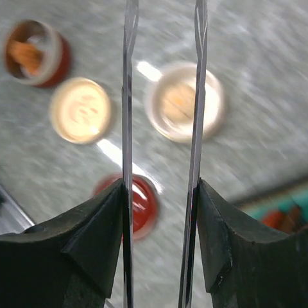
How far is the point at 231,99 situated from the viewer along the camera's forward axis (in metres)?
0.397

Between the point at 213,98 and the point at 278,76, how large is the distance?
10.7 centimetres

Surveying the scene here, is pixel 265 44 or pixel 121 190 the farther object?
pixel 265 44

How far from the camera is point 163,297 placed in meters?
0.424

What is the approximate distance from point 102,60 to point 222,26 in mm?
220

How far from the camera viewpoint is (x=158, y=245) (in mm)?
429

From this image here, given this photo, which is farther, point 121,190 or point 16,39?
point 16,39

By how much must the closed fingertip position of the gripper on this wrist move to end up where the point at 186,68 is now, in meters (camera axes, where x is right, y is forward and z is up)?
(0.044, 0.222, 0.145)

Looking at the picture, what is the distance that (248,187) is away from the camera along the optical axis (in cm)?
38.6

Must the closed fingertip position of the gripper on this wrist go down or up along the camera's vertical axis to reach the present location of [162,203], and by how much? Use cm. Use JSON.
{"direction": "down", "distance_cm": 6.6}

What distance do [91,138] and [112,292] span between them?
0.277 metres

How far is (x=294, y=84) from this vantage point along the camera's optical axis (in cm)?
36.9

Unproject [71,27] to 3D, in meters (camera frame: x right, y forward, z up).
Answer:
(-0.159, 0.495, 0.246)

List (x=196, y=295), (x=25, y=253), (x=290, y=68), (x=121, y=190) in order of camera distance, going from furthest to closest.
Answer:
(x=196, y=295)
(x=290, y=68)
(x=121, y=190)
(x=25, y=253)

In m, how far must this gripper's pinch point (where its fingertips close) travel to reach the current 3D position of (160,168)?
0.282

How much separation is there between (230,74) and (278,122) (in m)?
0.106

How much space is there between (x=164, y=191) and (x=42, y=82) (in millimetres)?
296

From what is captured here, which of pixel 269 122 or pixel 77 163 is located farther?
pixel 77 163

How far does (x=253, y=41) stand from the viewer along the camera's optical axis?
1.277 ft

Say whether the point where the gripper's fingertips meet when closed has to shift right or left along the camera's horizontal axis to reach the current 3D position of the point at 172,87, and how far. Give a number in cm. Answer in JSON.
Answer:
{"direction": "right", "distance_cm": 2.4}

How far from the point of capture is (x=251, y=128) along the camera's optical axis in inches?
15.22

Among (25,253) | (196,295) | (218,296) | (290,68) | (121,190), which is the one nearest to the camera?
(25,253)

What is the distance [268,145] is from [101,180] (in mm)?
291

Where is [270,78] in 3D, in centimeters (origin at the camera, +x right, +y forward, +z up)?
(18.1, 38.0, 11.8)

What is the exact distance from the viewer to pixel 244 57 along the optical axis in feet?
1.289

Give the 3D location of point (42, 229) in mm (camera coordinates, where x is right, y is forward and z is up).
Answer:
(-34, 78, -23)

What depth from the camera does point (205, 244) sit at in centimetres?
10.8
